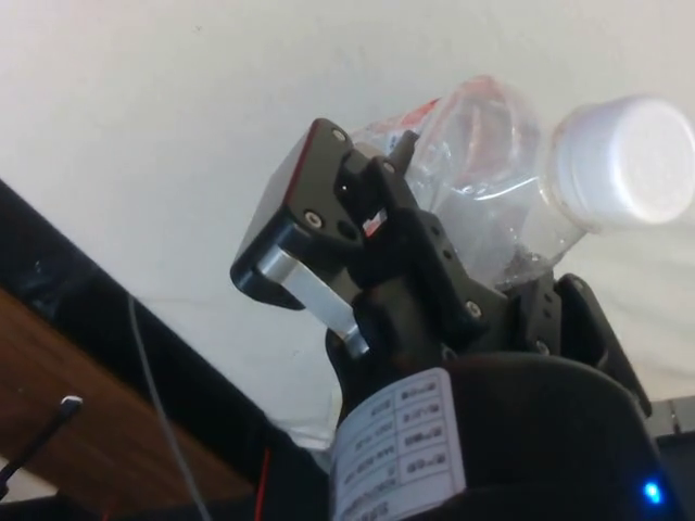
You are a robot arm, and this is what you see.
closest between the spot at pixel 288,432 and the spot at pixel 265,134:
the spot at pixel 265,134
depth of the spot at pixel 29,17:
549mm
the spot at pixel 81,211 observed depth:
705mm
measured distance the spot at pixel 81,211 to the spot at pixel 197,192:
133mm
